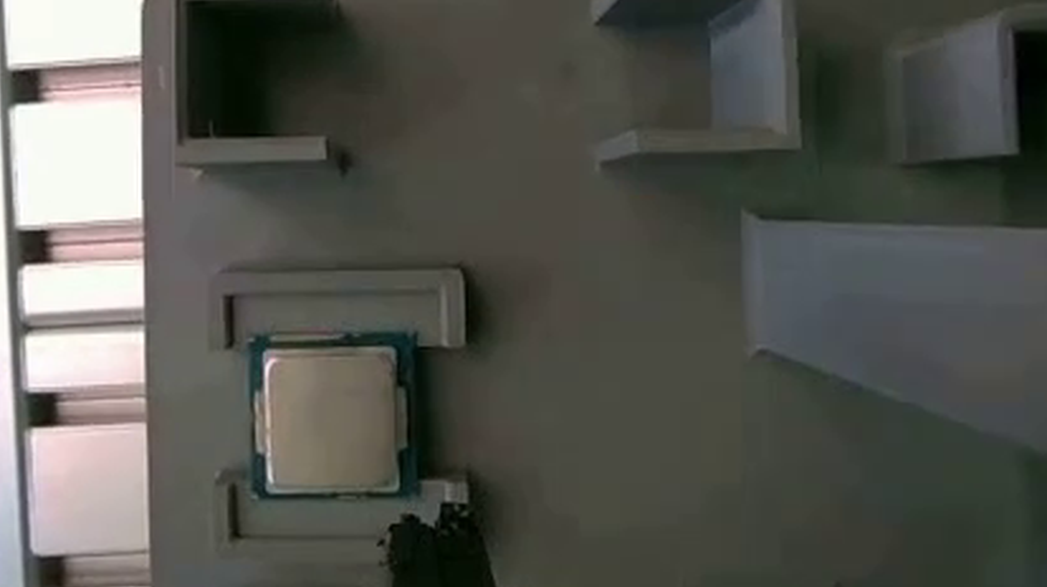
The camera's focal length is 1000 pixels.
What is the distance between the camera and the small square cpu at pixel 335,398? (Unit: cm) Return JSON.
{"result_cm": 22.3}

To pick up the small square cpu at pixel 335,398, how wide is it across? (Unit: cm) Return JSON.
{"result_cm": 3.5}

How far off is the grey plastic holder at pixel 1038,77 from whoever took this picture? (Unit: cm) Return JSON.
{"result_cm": 21.8}

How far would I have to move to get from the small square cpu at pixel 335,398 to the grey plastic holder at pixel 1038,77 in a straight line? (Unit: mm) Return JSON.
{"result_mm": 171}

